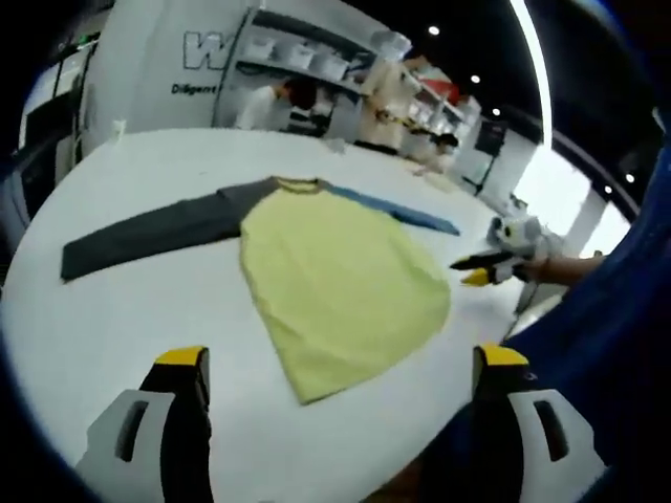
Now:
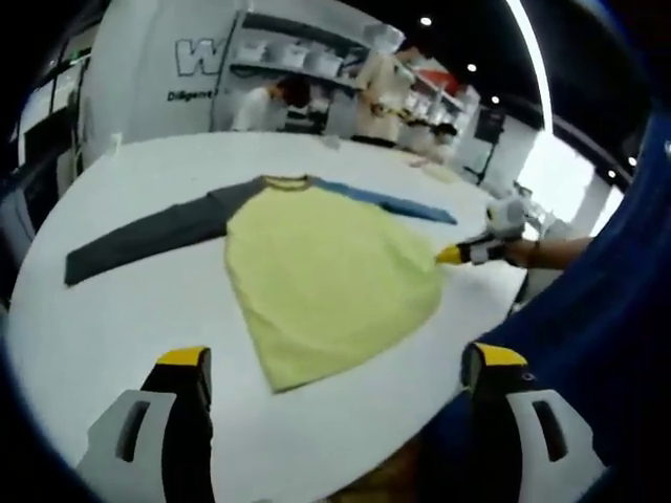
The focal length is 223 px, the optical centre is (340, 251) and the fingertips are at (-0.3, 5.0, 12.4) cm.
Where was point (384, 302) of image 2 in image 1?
[397, 312]
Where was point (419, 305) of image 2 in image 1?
[432, 316]
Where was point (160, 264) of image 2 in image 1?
[170, 262]
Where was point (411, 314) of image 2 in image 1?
[424, 325]
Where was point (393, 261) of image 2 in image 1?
[405, 271]
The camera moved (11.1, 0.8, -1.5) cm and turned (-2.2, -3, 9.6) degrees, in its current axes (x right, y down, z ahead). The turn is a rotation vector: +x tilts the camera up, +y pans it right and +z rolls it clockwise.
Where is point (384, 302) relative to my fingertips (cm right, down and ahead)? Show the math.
In image 1: (397, 312)
Lens distortion: too large to triangulate
Estimated depth ≈ 29.1 cm
Right of the camera ≈ 5.9 cm
Down from the camera ≈ 6.8 cm
Offset = (right, down, depth) − fingertips = (5.9, 6.8, 29.1) − (-0.3, 5.0, 12.4) = (6.2, 1.8, 16.7) cm
Would the fingertips close on that exact spot? no
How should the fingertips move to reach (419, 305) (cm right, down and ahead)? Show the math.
In image 1: (432, 316)
Lens distortion: too large to triangulate
Estimated depth ≈ 30.5 cm
Right of the camera ≈ 11.6 cm
Down from the camera ≈ 7.9 cm
Offset = (right, down, depth) − fingertips = (11.6, 7.9, 30.5) − (-0.3, 5.0, 12.4) = (11.9, 2.9, 18.1) cm
Would the fingertips close on that exact spot? no
